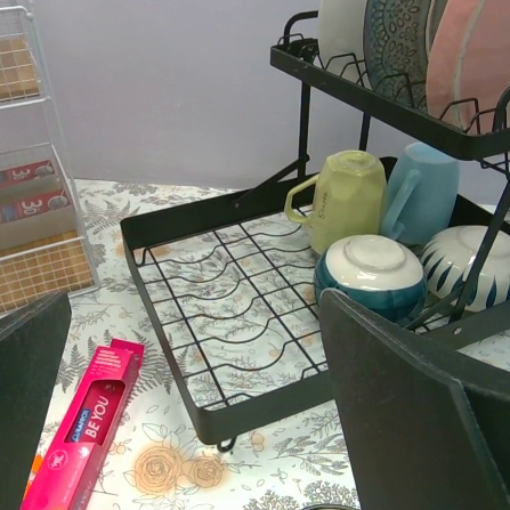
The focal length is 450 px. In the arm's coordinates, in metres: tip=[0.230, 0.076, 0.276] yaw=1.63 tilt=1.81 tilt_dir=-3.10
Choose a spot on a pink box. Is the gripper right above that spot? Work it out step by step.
Pink box: pixel (61, 490)
Going straight down, the gripper lands: below the picture
Gap right in the picture: about -0.117 m
Gap up in the picture: about 0.050 m
Picture right, in the arm's axes = (cos(yaw), sin(yaw)) = (cos(1.63), sin(1.63)) = (-0.059, 0.998)
Picture up, in the arm's axes = (-sin(yaw), cos(yaw)) = (-0.998, -0.059)
Move = gap right * picture right + gap up * picture up = -0.117 * (-0.059, 0.998) + 0.050 * (-0.998, -0.059) = (-0.043, -0.120) m
Target = tip + move = (0.230, 0.076) + (-0.043, -0.120) = (0.187, -0.044) m
Distance to move = sqrt((-0.043)^2 + (-0.120)^2) = 0.127 m
Lined up (within 0.02 m)? 0.127 >= 0.02, so no
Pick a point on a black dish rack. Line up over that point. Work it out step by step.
Black dish rack: pixel (189, 251)
Going straight down, the gripper lands: below the picture
Gap right in the picture: about -0.028 m
Gap up in the picture: about 0.367 m
Picture right, in the arm's axes = (cos(yaw), sin(yaw)) = (cos(1.63), sin(1.63)) = (-0.059, 0.998)
Picture up, in the arm's axes = (-sin(yaw), cos(yaw)) = (-0.998, -0.059)
Move = gap right * picture right + gap up * picture up = -0.028 * (-0.059, 0.998) + 0.367 * (-0.998, -0.059) = (-0.365, -0.050) m
Target = tip + move = (0.230, 0.076) + (-0.365, -0.050) = (-0.135, 0.026) m
Distance to move = sqrt((-0.365)^2 + (-0.050)^2) = 0.368 m
Lined up before the move (within 0.02 m)? 0.368 >= 0.02, so no
